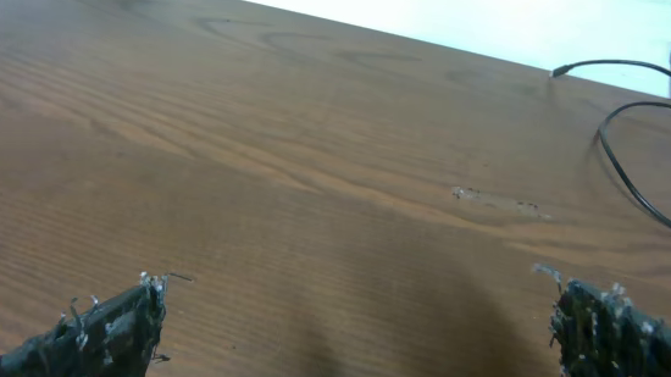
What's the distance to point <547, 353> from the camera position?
That's 22.6 cm.
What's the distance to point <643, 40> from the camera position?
That's 47.4 cm.
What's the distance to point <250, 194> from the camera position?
That's 29.6 cm.
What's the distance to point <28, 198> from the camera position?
That's 27.3 cm.
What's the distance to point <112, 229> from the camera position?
That's 26.1 cm.
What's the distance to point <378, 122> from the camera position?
That's 38.4 cm.
